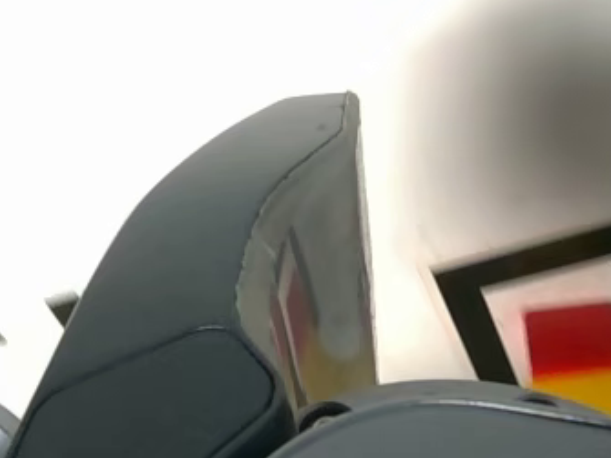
(1) is the camera less than 17 cm away from pixel (478, 272)
Solution: no
(2) Please determine whether pixel (99, 141) is closer to the camera than pixel (46, 312).
Solution: yes
(3) Camera distance of pixel (214, 50) (centimeters)? Number only.
Solution: 28.5
(4) Which is farther away in this picture, pixel (436, 457) or pixel (491, 258)?
Solution: pixel (491, 258)
